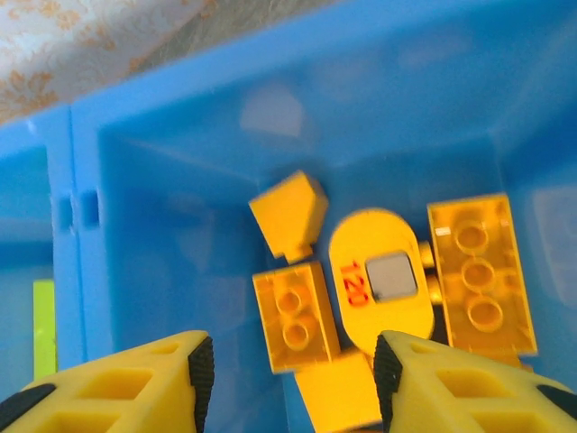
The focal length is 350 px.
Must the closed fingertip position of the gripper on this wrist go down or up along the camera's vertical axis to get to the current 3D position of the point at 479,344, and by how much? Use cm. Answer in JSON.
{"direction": "down", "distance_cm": 1.9}

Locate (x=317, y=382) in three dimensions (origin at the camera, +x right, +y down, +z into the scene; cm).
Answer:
(1.2, 8.2, 17.1)

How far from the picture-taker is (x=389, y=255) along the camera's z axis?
5.88 inches

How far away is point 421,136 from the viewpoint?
0.159m

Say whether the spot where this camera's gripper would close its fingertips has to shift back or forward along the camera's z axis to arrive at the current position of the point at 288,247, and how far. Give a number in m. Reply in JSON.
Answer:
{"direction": "forward", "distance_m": 0.073}

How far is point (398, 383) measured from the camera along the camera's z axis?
75 millimetres

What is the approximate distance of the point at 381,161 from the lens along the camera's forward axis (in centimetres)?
17.9

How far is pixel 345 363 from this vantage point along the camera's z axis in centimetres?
16.7

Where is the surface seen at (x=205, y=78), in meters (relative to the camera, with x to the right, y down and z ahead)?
(-0.024, -0.038, 0.097)

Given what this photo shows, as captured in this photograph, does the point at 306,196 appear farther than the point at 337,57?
Yes

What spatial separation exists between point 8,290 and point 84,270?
0.153 metres

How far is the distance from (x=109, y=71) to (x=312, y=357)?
0.236 metres

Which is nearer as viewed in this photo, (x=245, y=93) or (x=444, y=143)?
(x=245, y=93)

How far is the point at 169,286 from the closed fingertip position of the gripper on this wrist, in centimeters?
5.5

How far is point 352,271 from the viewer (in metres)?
0.154

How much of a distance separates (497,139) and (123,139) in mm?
157

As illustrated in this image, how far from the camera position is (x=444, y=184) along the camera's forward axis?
6.77 inches

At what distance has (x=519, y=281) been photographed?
0.140 metres

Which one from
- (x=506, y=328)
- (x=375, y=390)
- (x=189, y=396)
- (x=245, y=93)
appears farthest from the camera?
(x=375, y=390)

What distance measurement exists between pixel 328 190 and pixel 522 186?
8.9 cm

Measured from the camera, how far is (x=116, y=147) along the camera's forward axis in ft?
0.368

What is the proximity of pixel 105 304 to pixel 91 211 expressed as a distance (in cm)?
2.8

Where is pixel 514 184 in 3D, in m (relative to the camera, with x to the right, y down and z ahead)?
(0.102, -0.013, 0.161)

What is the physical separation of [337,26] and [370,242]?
9.2 cm

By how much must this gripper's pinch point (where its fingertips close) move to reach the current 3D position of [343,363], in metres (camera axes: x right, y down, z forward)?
(0.024, 0.036, 0.074)

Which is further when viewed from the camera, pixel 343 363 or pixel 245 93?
pixel 343 363

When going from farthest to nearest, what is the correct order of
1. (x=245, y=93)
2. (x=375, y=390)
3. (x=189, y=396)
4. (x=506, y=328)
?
(x=375, y=390) → (x=506, y=328) → (x=245, y=93) → (x=189, y=396)
